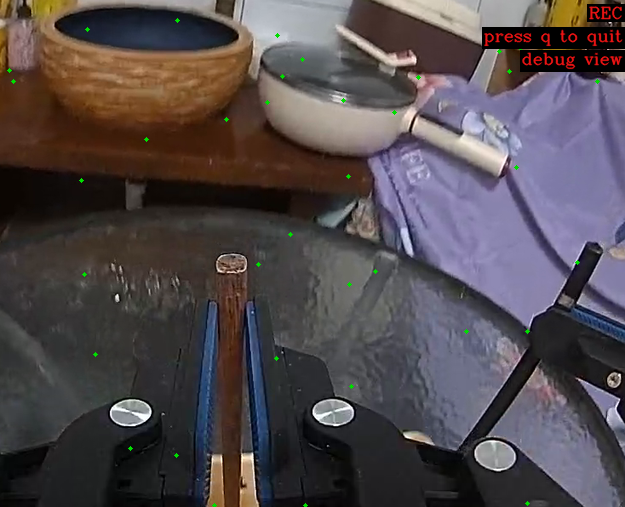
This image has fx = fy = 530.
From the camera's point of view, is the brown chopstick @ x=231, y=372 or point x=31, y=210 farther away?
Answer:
point x=31, y=210
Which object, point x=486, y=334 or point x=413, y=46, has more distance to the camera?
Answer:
point x=413, y=46
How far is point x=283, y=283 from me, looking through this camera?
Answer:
around 600 mm
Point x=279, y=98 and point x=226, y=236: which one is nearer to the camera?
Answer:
point x=226, y=236
